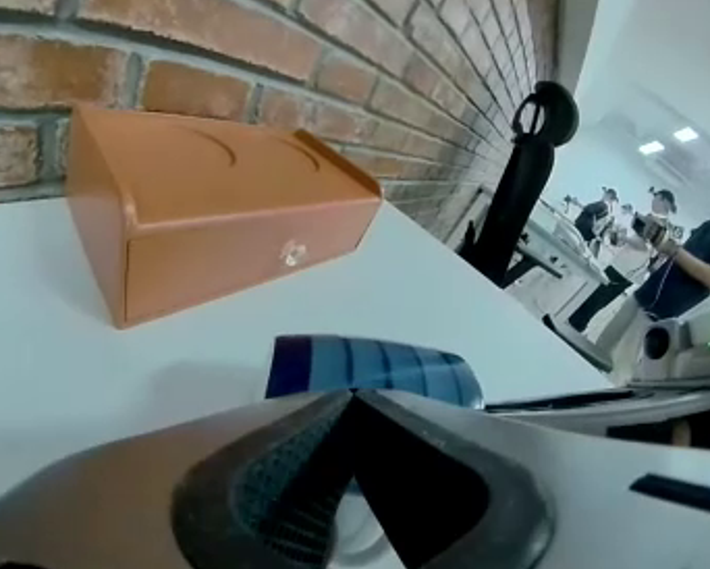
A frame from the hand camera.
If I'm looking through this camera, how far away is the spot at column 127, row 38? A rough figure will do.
Approximately 15 centimeters.
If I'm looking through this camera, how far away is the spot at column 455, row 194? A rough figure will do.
Approximately 119 centimeters.
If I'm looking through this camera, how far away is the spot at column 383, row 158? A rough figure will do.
Approximately 55 centimeters.
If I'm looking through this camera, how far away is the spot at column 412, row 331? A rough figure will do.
Approximately 29 centimeters.
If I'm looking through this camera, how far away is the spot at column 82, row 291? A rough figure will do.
Approximately 15 centimeters.
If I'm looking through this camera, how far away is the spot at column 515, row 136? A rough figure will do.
Approximately 77 centimeters.
